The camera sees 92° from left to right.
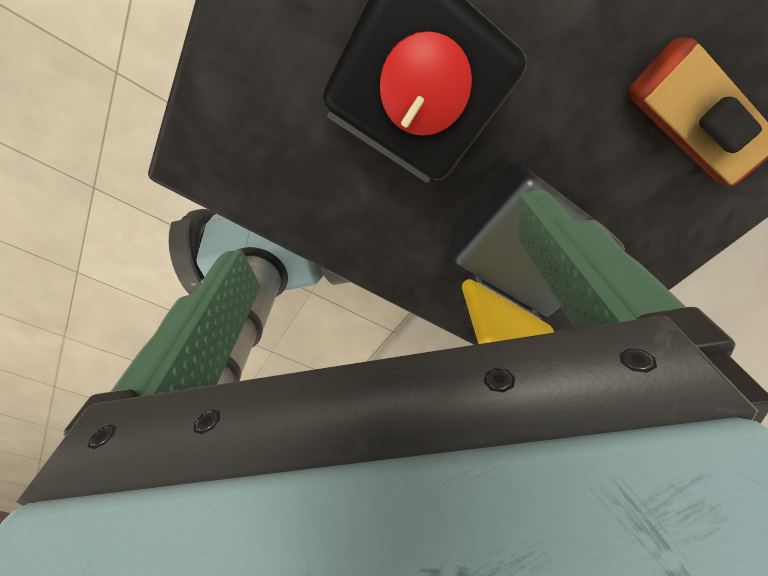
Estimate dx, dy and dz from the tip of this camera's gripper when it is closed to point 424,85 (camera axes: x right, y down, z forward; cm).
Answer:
(3.1, -12.7, 11.5)

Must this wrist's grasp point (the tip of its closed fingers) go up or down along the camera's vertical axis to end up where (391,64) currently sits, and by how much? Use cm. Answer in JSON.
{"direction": "up", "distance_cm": 14.1}

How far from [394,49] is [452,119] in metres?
0.065

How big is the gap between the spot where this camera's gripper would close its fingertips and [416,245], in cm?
30.0

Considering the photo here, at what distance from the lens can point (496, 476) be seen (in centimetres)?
4.7

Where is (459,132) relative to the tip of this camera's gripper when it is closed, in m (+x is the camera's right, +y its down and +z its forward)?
(0.065, -0.111, 0.157)

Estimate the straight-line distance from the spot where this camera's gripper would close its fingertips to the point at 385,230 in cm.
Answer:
28.7

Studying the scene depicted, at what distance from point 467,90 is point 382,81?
0.208 feet

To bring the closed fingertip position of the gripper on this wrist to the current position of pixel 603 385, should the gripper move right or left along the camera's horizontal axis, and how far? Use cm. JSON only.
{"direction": "right", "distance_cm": 3.4}

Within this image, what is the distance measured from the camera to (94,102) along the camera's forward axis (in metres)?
1.220

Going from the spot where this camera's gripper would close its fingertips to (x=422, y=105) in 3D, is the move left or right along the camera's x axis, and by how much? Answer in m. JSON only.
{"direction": "right", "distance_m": 0.030}

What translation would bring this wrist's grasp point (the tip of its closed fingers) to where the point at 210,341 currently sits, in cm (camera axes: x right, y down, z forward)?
(-5.4, 3.5, -3.2)

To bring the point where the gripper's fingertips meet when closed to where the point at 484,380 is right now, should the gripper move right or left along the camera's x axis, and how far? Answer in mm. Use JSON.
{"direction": "right", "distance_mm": 18}

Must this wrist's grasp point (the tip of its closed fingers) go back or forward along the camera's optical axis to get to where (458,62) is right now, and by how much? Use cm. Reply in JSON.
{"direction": "forward", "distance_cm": 11.1}

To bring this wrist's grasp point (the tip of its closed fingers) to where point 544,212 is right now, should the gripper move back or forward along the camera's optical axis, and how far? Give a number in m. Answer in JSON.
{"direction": "back", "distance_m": 0.028}

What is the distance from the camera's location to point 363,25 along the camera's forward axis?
26.8 centimetres

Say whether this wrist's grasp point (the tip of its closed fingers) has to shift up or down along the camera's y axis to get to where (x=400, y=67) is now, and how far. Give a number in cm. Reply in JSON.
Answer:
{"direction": "up", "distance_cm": 13.8}

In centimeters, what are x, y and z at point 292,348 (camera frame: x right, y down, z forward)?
(-46.6, 30.8, 188.6)

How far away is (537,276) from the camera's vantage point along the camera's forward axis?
0.385 m

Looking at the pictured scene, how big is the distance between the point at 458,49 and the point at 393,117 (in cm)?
6.3
